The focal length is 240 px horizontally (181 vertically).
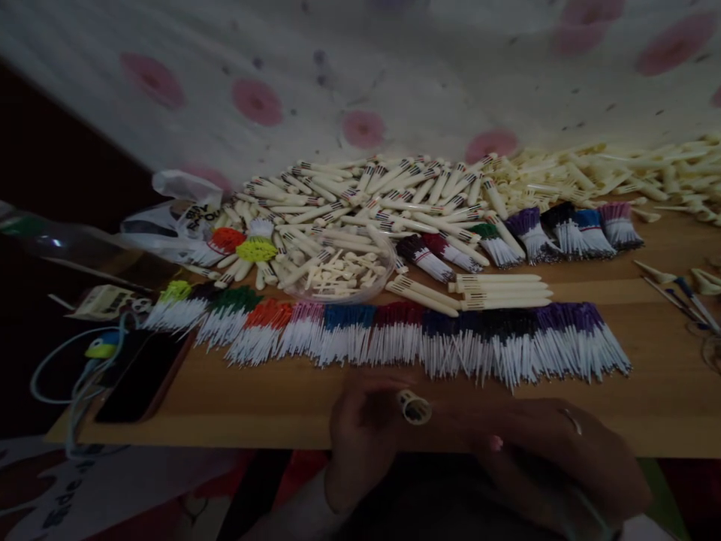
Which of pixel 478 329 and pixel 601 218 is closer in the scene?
pixel 478 329

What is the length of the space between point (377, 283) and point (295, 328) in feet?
0.495

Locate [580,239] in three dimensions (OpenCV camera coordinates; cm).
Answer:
(31.8, -6.0, 31.1)

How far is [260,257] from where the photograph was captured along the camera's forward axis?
42.8 centimetres

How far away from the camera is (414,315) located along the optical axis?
33.0cm

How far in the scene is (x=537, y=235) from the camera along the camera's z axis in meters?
0.333

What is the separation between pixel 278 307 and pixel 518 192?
1.622ft

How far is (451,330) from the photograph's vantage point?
30.4 cm

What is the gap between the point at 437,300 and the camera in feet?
1.068

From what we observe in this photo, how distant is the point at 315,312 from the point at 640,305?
17.45 inches

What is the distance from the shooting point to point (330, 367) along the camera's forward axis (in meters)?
0.316

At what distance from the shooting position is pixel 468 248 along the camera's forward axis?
1.208 ft

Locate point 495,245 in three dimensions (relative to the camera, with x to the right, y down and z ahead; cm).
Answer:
(20.9, -5.1, 34.7)

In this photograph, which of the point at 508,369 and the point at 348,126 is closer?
the point at 508,369

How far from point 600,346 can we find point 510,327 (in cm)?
9.9

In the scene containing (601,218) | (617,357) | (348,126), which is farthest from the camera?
(348,126)

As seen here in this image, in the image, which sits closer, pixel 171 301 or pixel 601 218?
pixel 601 218

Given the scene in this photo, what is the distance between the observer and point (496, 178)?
444mm

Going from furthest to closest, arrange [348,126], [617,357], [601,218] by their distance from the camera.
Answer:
[348,126], [601,218], [617,357]

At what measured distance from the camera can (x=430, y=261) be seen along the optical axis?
352 mm

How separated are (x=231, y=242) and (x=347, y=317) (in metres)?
0.292

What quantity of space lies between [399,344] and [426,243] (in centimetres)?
21.0

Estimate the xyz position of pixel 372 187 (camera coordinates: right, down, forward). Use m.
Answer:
(0.024, -0.204, 0.443)
